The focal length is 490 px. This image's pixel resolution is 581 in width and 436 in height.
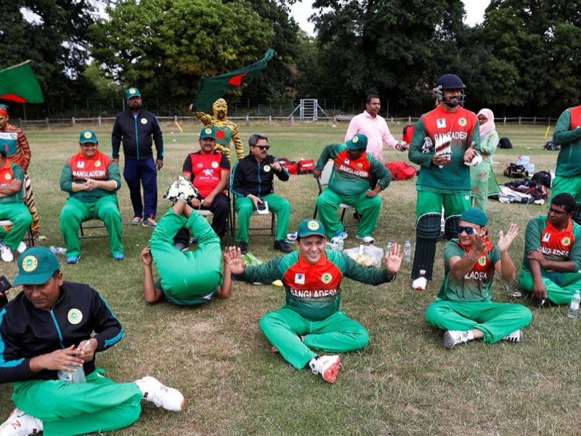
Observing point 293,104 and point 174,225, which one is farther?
point 293,104

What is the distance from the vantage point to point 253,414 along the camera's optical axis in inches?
140

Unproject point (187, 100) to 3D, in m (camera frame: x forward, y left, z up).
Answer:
(40.53, 8.46, 9.59)

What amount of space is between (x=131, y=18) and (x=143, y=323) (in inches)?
1482

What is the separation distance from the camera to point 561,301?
5259 mm

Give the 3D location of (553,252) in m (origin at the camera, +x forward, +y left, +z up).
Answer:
(5.46, -2.92, -0.38)

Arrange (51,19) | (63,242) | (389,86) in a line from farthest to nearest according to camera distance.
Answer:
(389,86) → (51,19) → (63,242)

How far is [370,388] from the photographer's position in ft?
12.7

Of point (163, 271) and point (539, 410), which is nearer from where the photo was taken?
point (539, 410)

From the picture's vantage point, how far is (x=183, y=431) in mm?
3408

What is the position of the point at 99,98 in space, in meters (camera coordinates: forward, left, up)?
(40.60, 15.59, 9.77)

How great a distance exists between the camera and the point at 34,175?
1349 centimetres

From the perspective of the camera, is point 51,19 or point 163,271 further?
point 51,19

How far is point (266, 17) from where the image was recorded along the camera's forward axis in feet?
142

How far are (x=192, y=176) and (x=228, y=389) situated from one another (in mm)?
4262

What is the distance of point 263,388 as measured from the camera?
387 cm

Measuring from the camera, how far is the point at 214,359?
4363 millimetres

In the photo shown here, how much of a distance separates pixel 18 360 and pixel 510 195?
10.3 m

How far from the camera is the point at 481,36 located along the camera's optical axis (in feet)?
153

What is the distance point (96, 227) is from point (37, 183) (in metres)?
5.60

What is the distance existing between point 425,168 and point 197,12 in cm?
3533

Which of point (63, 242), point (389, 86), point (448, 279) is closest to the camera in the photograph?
point (448, 279)

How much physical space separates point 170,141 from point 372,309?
2123 centimetres
